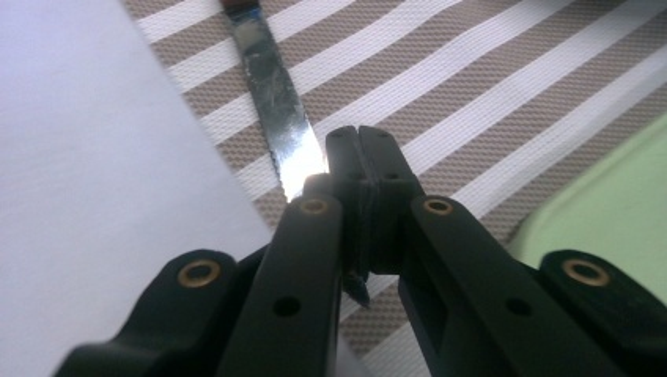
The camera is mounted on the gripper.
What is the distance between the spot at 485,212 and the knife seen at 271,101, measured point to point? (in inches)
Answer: 3.1 in or so.
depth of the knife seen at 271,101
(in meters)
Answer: Depth: 0.115 m.
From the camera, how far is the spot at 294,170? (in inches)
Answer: 4.3 in from the camera.
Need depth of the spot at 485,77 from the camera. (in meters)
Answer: The spot at 485,77 sits about 0.121 m away.
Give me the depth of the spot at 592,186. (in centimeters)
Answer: I'd estimate 10.9 cm.
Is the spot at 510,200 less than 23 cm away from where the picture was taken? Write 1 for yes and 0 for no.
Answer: 1
